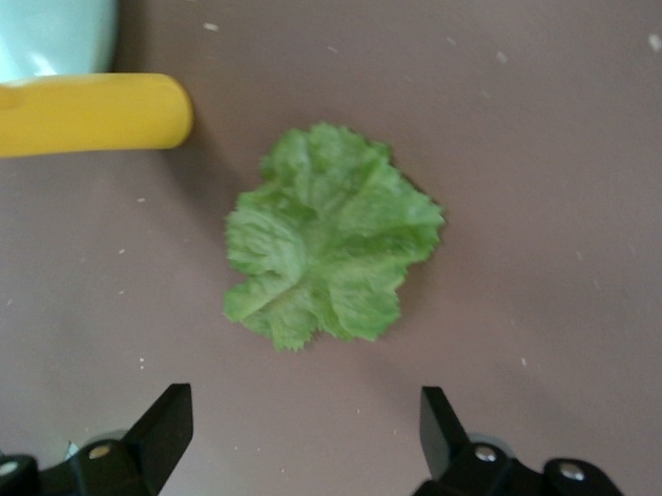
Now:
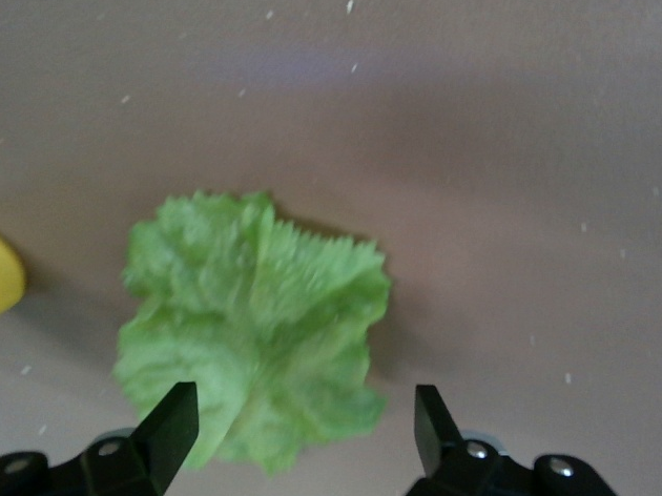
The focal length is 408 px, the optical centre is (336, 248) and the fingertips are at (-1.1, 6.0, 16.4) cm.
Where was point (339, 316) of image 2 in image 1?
[391, 251]
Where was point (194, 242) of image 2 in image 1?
[325, 157]
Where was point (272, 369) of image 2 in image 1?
[327, 267]
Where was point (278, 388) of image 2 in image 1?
[321, 284]
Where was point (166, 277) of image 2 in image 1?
[294, 172]
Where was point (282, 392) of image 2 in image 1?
[321, 289]
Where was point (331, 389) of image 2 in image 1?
[367, 291]
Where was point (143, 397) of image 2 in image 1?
[236, 242]
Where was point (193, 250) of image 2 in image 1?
[322, 162]
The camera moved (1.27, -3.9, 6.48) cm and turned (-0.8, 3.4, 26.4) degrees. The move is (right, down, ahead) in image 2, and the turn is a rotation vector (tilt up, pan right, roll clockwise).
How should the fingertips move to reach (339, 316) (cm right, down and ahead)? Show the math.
Match in image 1: (391, 251)
Lens distortion: small
Corrected for the turn = (391, 251) rotated by (0.8, -3.4, -26.4) degrees = (362, 226)
Parallax in y = 226 − 316 = -90 px
Pixels from centre = 226 − 248 = -22 px
Depth = (focal length × move down − pixels from centre × move ahead) / parallax = (408 × (-3.9) − (-22) × 6.48) / (-90) = (-1591.2 − (-142.56)) / (-90) = -1448.64 / (-90) = 16.1 cm
Right of the camera = (x − centre x) × depth / focal length = (339 − 336) × 16.1 / 408 = 0.1 cm
Down from the camera = (y − centre y) × depth / focal length = (316 − 248) × 16.1 / 408 = 2.7 cm
From the fingertips = (right, down, depth) − fingertips = (0.1, 2.7, 16.1) − (-1.1, 6.0, 16.4) = (1.2, -3.3, -0.3) cm
Between the fingers? no
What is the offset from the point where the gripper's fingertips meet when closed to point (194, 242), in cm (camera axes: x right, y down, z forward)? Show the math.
Match in image 1: (325, 157)
Lens distortion: small
Corrected for the turn = (325, 157) rotated by (0.8, -3.4, -26.4) degrees = (260, 171)
Parallax in y = 171 − 242 = -71 px
Pixels from centre = 171 − 248 = -77 px
Depth = (focal length × move down − pixels from centre × move ahead) / parallax = (408 × (-3.9) − (-77) × 6.48) / (-71) = (-1591.2 − (-498.96)) / (-71) = -1092.24 / (-71) = 15.4 cm
Right of the camera = (x − centre x) × depth / focal length = (194 − 336) × 15.4 / 408 = -5.4 cm
Down from the camera = (y − centre y) × depth / focal length = (242 − 248) × 15.4 / 408 = -0.2 cm
From the fingertips = (right, down, depth) − fingertips = (-5.4, -0.2, 15.4) − (-1.1, 6.0, 16.4) = (-4.3, -6.2, -1.0) cm
Between the fingers? no
